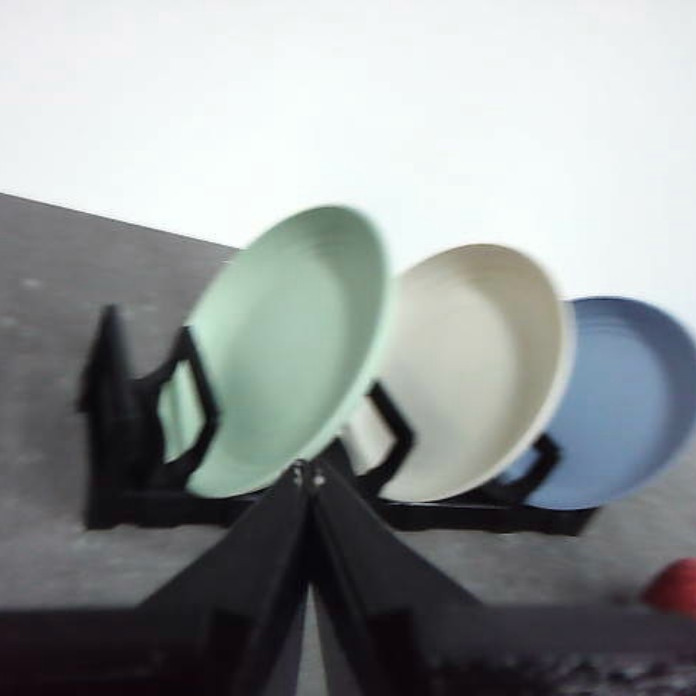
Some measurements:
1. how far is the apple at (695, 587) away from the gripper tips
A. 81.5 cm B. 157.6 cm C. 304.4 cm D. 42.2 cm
D
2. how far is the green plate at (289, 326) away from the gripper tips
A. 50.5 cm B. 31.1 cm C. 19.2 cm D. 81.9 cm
B
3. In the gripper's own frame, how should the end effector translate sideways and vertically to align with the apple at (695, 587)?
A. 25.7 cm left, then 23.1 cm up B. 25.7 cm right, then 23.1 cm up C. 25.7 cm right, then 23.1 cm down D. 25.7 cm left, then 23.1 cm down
C
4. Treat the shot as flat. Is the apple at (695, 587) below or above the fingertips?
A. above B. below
B
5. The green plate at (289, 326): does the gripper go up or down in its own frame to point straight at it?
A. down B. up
A
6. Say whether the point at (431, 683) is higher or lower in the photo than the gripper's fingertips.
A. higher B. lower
B
